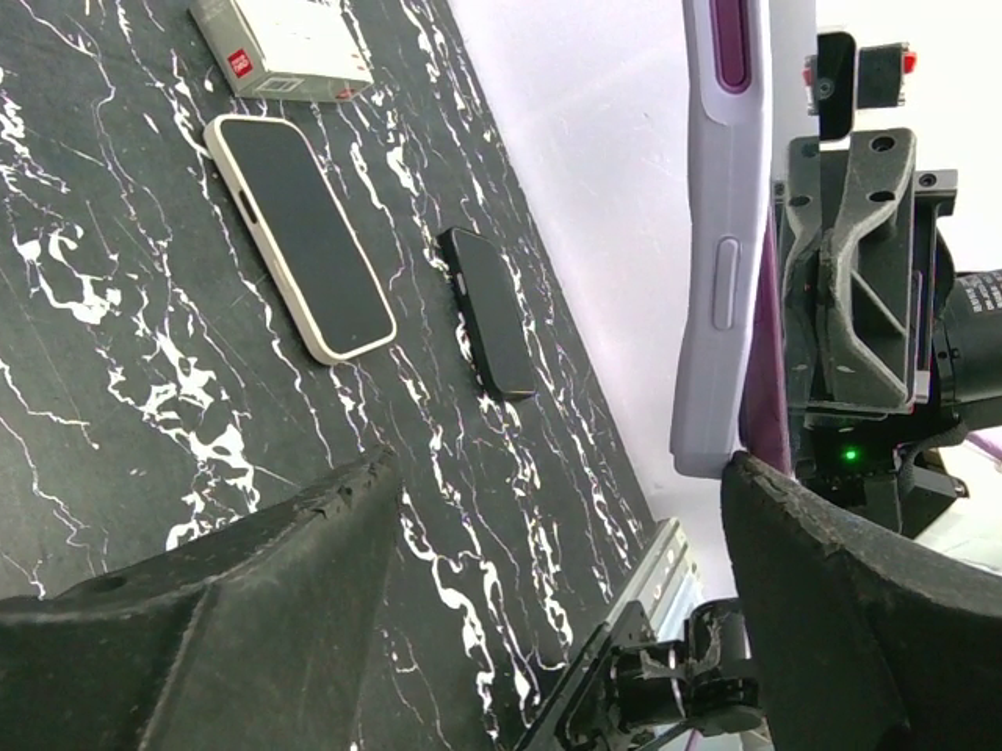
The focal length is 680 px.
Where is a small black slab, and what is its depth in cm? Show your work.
Position in the image: (490, 312)
Opposite edges: (465, 230), (516, 401)
Size in pixels = √((516 − 465)² + (401 − 230)²) = 178 px
Real size ≈ 15.5 cm
Distance = focal length × real size ÷ size in pixels = 680 × 15.5 ÷ 178 = 59.2 cm
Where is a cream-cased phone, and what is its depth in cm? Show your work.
Position in the image: (302, 235)
Opposite edges: (243, 116), (362, 352)
Size in pixels = √((362 − 243)² + (352 − 116)²) = 264 px
Real size ≈ 15.1 cm
Distance = focal length × real size ÷ size in pixels = 680 × 15.1 ÷ 264 = 38.9 cm
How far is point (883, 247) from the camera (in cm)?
22.9
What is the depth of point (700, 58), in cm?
10.4
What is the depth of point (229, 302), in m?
0.347
